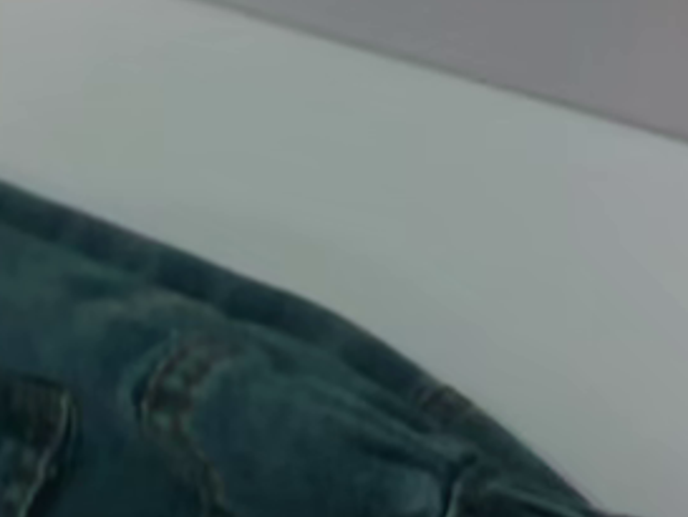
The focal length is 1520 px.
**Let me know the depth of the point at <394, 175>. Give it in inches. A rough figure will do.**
15 in

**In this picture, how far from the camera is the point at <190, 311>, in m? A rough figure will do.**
0.35 m

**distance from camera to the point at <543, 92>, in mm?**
394 mm

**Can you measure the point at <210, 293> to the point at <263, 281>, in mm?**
16 mm

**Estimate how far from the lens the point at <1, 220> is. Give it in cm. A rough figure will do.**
39 cm

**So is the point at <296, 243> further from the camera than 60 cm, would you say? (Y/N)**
N

